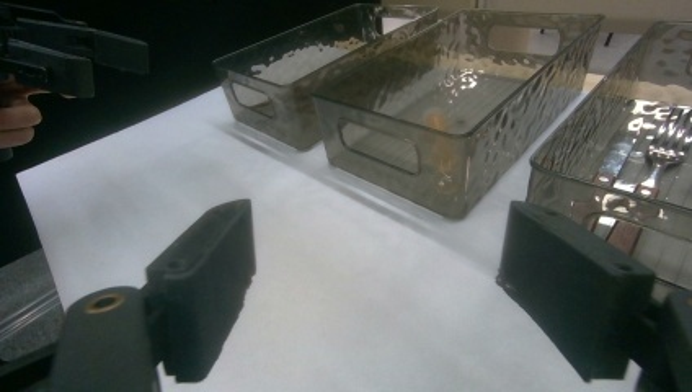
what is distance of point (488, 301) to the camera 0.218 m.
How far does the camera sit from the fork at (663, 154)? 0.290 m.
how much farther is point (516, 44) compared to point (436, 293) 0.187 m.
Is point (527, 95) nearer to the point the photo was taken from than point (345, 90)? Answer yes or no. Yes.
What's the distance between the fork at (663, 154) and point (436, 293)? 0.233 m.
Which sits further from the lens, point (656, 111) or point (464, 224)? Point (656, 111).
